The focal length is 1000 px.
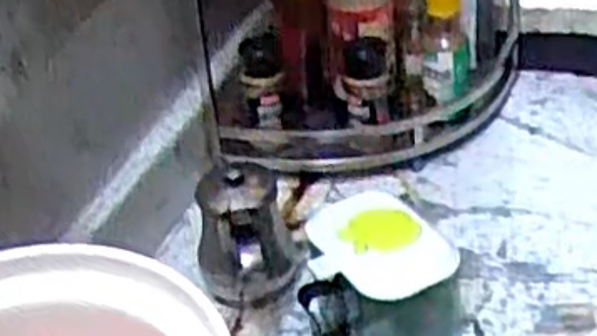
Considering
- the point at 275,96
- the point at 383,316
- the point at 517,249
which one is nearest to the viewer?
the point at 383,316

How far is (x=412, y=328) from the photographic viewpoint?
2.418 ft

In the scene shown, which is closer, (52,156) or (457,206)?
(52,156)

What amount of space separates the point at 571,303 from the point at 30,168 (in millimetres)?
415

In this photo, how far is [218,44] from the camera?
94.3 cm

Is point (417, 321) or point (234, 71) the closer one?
point (417, 321)

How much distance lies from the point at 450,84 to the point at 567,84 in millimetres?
155

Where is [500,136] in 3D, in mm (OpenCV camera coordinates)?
(195, -30, 966)

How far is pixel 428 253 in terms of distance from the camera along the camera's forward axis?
0.694 m

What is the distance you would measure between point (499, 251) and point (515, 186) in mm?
97

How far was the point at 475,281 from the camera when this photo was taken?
0.783 metres

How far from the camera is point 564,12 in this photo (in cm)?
101.7

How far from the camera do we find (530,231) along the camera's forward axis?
0.838 meters

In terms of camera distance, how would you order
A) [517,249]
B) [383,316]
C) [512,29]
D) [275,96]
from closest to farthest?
[383,316]
[517,249]
[275,96]
[512,29]

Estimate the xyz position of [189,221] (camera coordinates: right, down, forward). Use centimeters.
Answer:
(-9.6, 4.7, 87.5)

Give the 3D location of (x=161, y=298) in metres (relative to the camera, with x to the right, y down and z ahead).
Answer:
(-0.069, 0.066, 0.499)

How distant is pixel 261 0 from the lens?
3.349ft

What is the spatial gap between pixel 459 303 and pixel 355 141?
20.6 cm

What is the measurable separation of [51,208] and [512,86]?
0.508 metres

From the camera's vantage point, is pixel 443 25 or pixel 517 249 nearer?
pixel 517 249

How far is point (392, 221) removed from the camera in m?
0.721

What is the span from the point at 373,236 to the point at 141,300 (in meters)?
0.247

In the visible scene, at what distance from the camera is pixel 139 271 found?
19.76 inches
